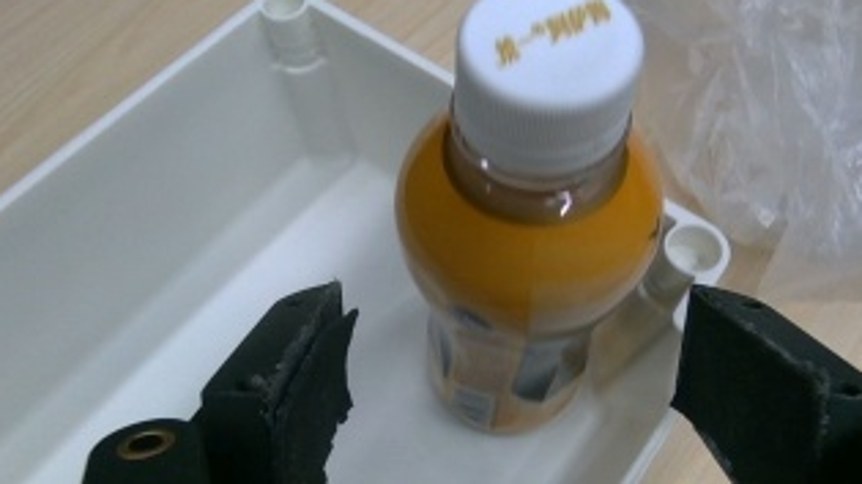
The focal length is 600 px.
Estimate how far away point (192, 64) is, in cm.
21.2
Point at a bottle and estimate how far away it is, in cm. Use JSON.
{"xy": [529, 200], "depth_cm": 10.6}
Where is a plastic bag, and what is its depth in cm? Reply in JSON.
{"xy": [844, 88], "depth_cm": 22.2}
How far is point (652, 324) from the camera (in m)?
0.19
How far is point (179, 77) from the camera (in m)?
0.21
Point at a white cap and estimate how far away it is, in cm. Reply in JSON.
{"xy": [548, 56], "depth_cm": 9.0}
